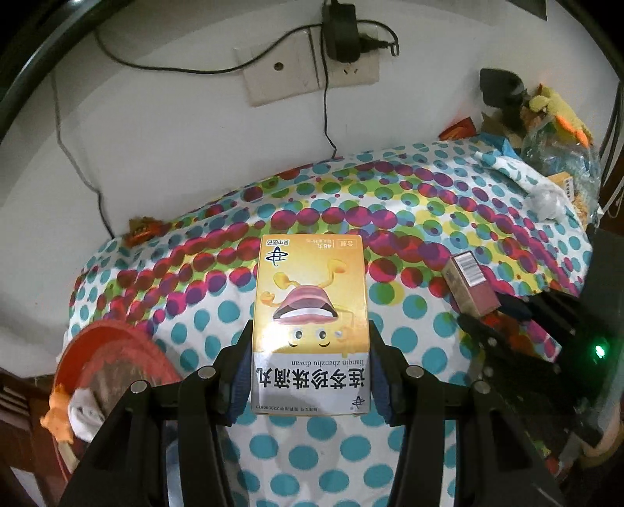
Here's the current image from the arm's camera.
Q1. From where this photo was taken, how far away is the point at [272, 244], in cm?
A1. It's 11.6 cm away.

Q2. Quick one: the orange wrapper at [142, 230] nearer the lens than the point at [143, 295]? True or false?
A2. false

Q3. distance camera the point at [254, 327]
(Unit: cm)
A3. 9.7 cm, roughly.

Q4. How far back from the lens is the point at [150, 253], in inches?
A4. Its depth is about 11.6 in.

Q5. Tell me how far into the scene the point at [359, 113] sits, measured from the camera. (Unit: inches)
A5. About 11.2 in from the camera.

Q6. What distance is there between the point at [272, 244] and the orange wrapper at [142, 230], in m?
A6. 0.307 m

